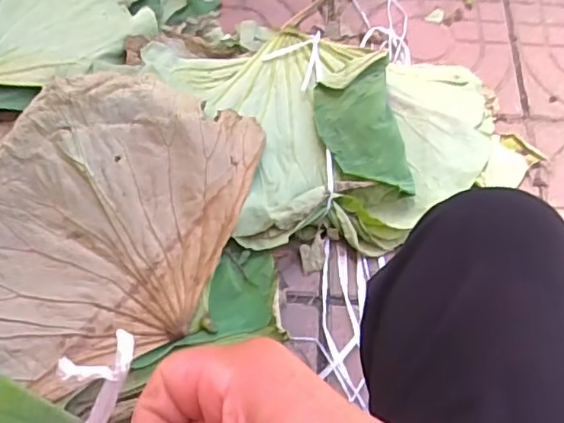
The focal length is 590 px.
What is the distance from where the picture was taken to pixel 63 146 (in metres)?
0.692

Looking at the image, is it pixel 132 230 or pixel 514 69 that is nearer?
pixel 132 230

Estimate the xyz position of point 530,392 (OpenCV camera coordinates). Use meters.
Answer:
(0.145, 0.106, 0.345)

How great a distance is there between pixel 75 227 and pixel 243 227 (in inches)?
7.75

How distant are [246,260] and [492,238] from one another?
406 mm

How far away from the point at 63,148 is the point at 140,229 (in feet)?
0.424

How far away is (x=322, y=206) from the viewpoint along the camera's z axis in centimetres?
76.4

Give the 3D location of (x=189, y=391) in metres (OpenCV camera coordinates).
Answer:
(-0.032, 0.063, 0.208)

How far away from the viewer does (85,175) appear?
27.33 inches

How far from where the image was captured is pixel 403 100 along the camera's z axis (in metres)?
0.861

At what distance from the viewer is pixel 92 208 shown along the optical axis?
694mm

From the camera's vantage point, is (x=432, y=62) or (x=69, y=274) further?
(x=432, y=62)

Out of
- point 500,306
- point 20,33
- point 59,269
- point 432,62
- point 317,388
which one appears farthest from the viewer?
point 432,62

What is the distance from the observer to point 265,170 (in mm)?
786

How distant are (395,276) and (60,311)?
0.426m

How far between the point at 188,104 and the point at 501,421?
544 mm

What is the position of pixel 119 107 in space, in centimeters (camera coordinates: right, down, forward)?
(-19.8, -12.7, 72.2)

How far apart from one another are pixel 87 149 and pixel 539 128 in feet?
2.163

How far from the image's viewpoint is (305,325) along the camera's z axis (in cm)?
75.2

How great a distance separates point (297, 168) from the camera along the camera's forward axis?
31.46 inches

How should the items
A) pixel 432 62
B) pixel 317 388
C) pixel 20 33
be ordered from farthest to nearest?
pixel 432 62
pixel 20 33
pixel 317 388

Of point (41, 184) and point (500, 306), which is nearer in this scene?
point (500, 306)

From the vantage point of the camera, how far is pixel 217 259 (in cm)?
72.1
